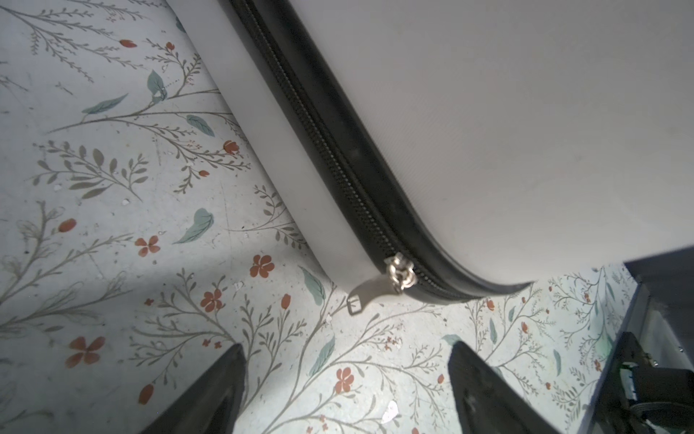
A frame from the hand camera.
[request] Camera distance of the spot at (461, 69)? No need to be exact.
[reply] About 6cm.
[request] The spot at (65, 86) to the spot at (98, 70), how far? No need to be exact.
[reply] About 2cm.
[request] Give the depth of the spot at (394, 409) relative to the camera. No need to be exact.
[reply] About 18cm.
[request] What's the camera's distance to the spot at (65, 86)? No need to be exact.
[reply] About 16cm.
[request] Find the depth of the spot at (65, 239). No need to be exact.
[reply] About 13cm.
